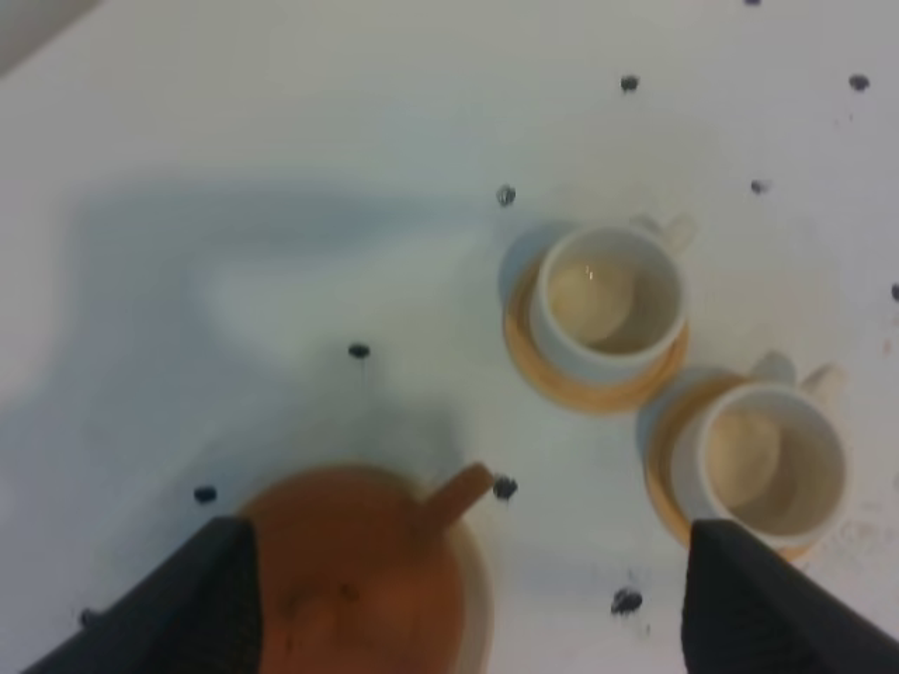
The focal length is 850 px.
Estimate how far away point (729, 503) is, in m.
0.324
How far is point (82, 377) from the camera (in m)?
0.338
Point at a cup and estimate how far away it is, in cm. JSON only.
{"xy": [610, 291], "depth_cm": 34.3}
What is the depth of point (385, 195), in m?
0.360
